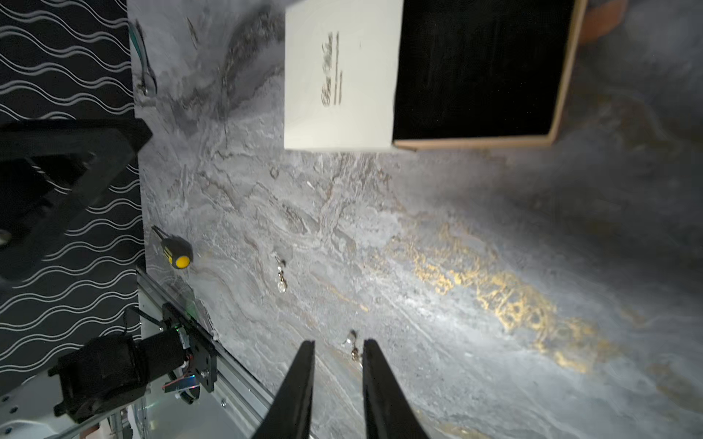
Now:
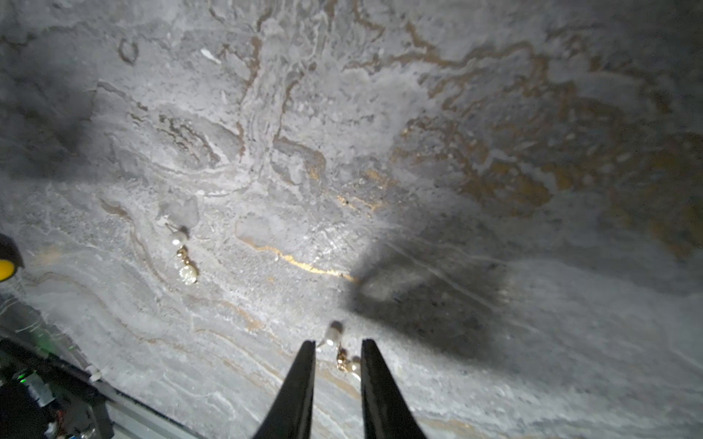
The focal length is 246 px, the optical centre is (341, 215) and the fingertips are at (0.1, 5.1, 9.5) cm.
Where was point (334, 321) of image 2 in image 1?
[352, 330]
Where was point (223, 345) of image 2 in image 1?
[292, 332]
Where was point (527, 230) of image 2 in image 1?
[444, 301]
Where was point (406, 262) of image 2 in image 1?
[389, 304]
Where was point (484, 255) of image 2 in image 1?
[425, 309]
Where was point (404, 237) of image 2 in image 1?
[389, 291]
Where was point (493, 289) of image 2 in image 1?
[430, 329]
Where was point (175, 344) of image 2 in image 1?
[266, 326]
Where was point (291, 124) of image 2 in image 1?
[342, 224]
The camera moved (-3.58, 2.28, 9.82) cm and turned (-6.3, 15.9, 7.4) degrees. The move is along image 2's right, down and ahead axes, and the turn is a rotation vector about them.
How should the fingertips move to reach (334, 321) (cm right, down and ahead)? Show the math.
Match in image 1: (352, 330)
Lens distortion: small
With the camera's turn undone = (352, 330) rotated by (6.3, -15.9, -7.4) degrees = (297, 302)
Disparity in x = 297 - 334 = -37 px
Pixels from centre = 297 - 341 = -44 px
Depth = (focal length × move right - pixels from centre × move ahead) / disparity = (246 × (-3.58) - (-44) × 9.82) / (-37) = (-880.68 - (-432.08)) / (-37) = -448.6 / (-37) = 12.1 cm
Right of the camera ≈ -0.3 cm
Down from the camera ≈ 4.9 cm
From the fingertips = (right, down, depth) - fingertips = (-0.3, 4.9, 12.1) - (0.1, 5.1, 9.5) = (-0.4, -0.2, 2.6) cm
Between the fingers? no
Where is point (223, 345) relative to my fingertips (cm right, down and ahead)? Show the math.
Match in image 1: (292, 332)
Lens distortion: small, but non-square pixels can throw off triangulation
Depth ≈ 15.3 cm
Right of the camera ≈ -7.3 cm
Down from the camera ≈ 7.6 cm
From the fingertips = (right, down, depth) - fingertips = (-7.3, 7.6, 15.3) - (0.1, 5.1, 9.5) = (-7.4, 2.5, 5.8) cm
Between the fingers? no
